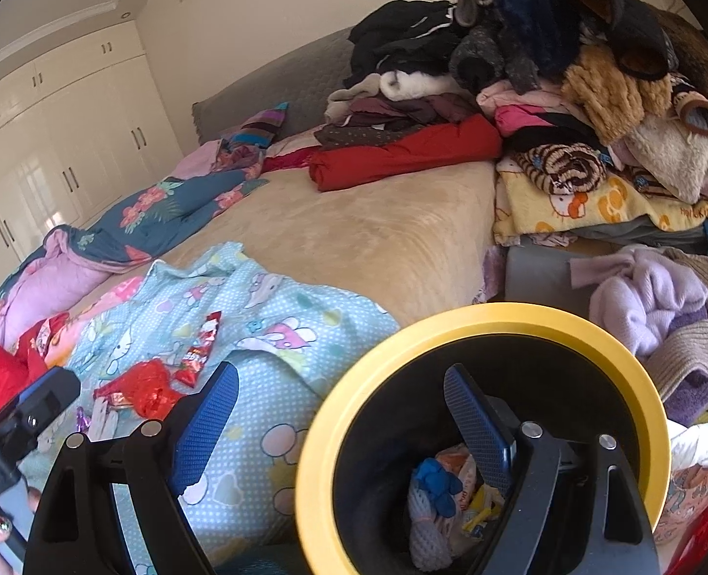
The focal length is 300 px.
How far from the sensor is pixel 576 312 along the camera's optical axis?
571 millimetres

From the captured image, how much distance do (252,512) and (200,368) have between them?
180 mm

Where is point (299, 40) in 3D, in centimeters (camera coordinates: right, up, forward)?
(-31.2, 149.8, 132.8)

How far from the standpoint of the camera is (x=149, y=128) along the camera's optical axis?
7.078 feet

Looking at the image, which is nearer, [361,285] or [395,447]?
[395,447]

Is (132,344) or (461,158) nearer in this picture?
(132,344)

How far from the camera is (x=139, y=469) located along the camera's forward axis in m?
0.051

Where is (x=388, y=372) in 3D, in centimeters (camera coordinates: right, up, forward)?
(2.9, -7.0, 24.0)

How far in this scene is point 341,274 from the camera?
0.417 m

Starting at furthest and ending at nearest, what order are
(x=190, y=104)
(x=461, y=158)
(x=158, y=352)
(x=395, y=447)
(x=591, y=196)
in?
(x=190, y=104) > (x=461, y=158) > (x=591, y=196) > (x=158, y=352) > (x=395, y=447)

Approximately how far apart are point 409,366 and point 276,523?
19.1 cm

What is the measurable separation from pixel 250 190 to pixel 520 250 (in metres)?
0.961

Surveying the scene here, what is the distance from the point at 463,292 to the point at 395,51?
743 mm

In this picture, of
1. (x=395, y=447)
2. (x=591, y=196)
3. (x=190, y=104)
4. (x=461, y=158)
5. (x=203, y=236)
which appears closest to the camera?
(x=395, y=447)

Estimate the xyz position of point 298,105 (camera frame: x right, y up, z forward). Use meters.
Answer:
(-0.293, 0.996, 1.400)

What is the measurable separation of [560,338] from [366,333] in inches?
7.77

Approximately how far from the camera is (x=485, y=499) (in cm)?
27.0

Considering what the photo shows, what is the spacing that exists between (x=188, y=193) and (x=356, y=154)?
2.034 ft

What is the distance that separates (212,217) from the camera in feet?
3.085

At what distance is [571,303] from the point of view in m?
0.576

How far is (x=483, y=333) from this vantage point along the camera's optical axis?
0.802 feet

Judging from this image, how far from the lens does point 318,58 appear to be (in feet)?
3.954
